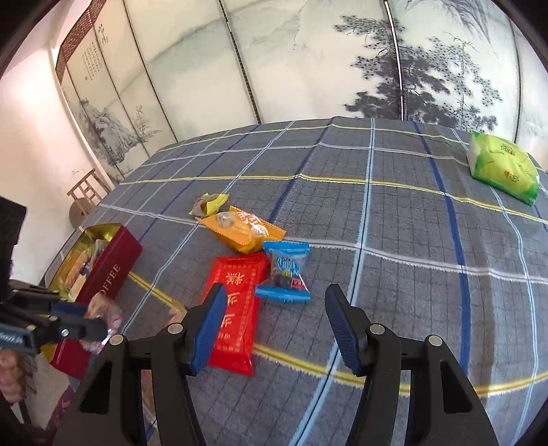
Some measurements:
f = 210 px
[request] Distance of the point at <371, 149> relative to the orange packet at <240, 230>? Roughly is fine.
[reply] ~262 mm
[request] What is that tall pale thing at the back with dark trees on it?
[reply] It looks like a folding screen painted with trees.
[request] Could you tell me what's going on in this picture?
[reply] Dark gripper fingers reach over a table with a dark striped cloth, where several colourful wrapped items lie near an open box, with pale panels showing trees behind.
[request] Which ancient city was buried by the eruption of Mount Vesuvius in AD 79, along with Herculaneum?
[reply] Pompeii was buried by that eruption.
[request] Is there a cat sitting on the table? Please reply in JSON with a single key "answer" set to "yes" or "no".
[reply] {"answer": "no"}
